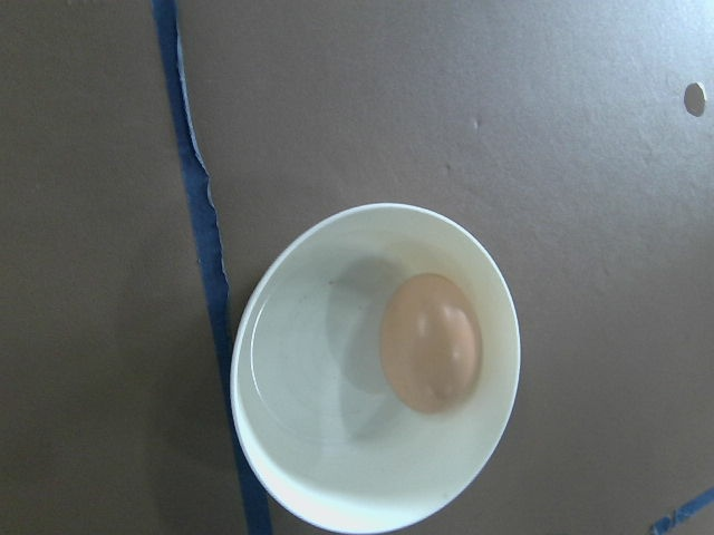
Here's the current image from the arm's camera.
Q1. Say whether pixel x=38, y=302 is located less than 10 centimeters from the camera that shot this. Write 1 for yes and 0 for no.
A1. 0

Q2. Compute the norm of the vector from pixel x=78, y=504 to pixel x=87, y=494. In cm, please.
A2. The Euclidean distance from pixel x=78, y=504 to pixel x=87, y=494 measures 0.4 centimeters.

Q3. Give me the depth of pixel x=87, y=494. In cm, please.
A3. Relative to the camera, pixel x=87, y=494 sits at a depth of 18.8 centimeters.

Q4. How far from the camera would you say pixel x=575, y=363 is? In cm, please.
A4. The depth of pixel x=575, y=363 is 29.5 centimeters.

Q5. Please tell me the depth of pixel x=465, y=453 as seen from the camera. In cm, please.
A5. In camera coordinates, pixel x=465, y=453 has a depth of 21.3 centimeters.

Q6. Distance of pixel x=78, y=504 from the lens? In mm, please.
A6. Measured from the camera, pixel x=78, y=504 is 187 millimeters away.

